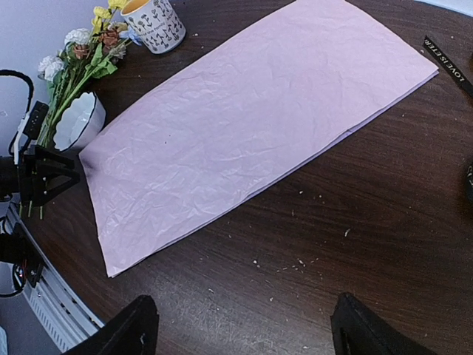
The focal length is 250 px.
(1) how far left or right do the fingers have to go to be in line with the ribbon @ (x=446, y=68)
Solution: Right by 0.295 m.
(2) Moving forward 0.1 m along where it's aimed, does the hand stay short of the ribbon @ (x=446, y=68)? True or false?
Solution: True.
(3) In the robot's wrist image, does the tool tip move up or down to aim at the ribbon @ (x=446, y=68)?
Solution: Up.
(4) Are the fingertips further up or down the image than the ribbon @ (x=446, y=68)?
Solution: Down.
